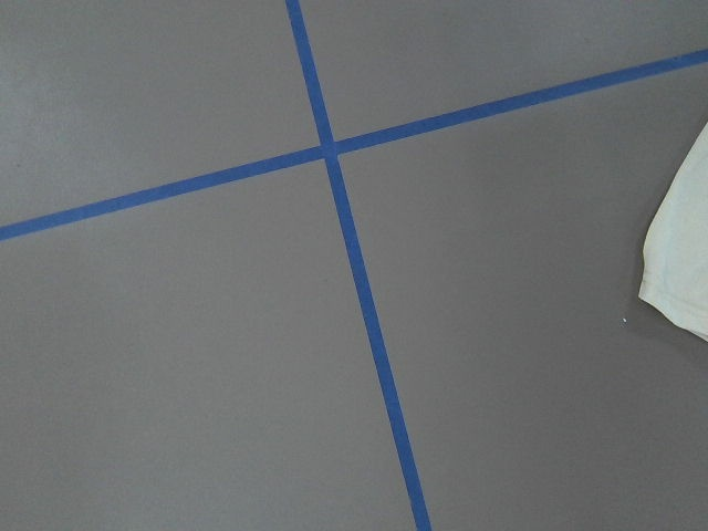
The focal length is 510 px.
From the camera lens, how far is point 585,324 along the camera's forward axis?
0.371 m

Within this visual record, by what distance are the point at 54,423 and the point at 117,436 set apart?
0.048 metres

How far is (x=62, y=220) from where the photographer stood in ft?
1.273

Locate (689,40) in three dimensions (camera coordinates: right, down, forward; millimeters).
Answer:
(257, -175, 391)

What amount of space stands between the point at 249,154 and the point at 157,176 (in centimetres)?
7.2

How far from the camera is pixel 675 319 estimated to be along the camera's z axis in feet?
1.202

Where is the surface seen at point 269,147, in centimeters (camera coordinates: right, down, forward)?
(-6.5, -9.2, 39.0)

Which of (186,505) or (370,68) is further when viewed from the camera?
(370,68)

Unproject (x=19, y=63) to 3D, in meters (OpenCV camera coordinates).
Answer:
(-0.263, -0.161, 0.401)

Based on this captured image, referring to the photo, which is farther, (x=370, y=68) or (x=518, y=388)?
(x=370, y=68)

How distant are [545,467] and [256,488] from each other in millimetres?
205

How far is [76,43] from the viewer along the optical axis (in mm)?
402

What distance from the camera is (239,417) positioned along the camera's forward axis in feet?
1.217

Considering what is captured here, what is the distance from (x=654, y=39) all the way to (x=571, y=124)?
9.5 cm

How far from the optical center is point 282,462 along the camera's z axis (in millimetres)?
367

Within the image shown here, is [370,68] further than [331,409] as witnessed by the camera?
Yes

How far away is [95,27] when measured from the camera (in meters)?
0.403

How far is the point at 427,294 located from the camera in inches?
14.82

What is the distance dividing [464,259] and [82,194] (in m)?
0.291

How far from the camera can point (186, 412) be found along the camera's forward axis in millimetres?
372

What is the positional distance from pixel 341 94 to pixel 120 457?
0.313 meters
